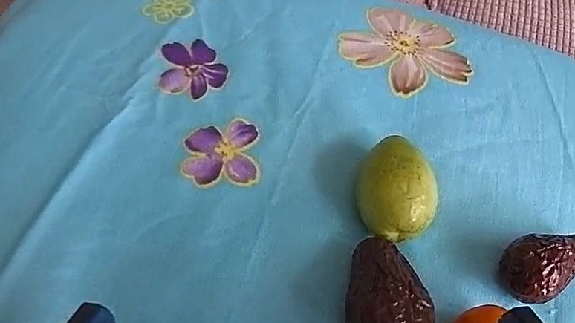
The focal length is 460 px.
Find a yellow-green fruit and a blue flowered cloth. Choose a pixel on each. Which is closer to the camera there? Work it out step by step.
Yellow-green fruit: pixel (394, 188), depth ≈ 20.2 cm
Blue flowered cloth: pixel (154, 142), depth ≈ 23.0 cm
Compare the depths: 20.2 < 23.0
Closer to the camera: yellow-green fruit
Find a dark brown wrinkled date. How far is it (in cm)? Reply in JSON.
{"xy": [538, 266], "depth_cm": 18.6}
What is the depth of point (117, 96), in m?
0.24
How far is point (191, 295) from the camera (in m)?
0.19
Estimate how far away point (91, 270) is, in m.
0.19
